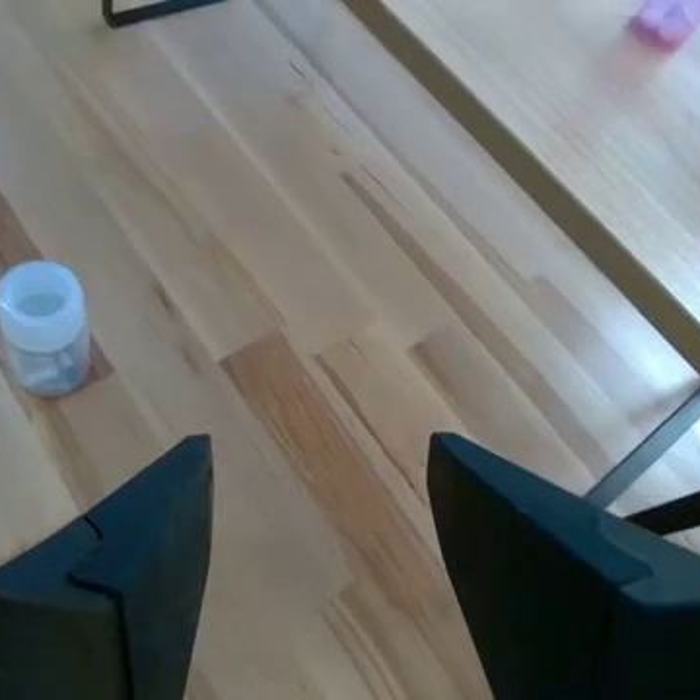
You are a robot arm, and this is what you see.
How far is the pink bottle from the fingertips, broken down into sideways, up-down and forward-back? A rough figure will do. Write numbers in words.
Right: fifteen centimetres, up: nine centimetres, forward: eighteen centimetres.
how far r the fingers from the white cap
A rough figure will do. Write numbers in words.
Seventeen centimetres.
